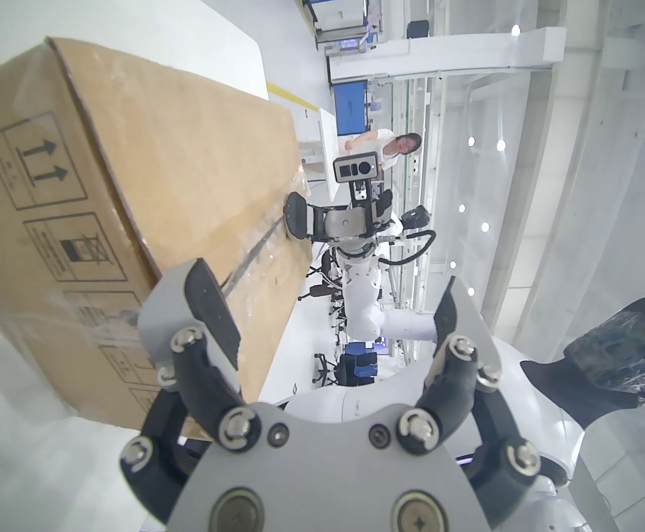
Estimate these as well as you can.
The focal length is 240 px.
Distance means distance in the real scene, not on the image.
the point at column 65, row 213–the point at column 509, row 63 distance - 5987 mm.
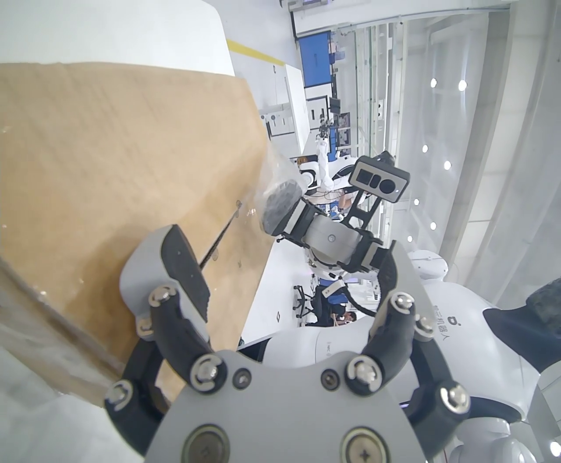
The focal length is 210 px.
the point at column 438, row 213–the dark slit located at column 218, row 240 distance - 7212 mm.
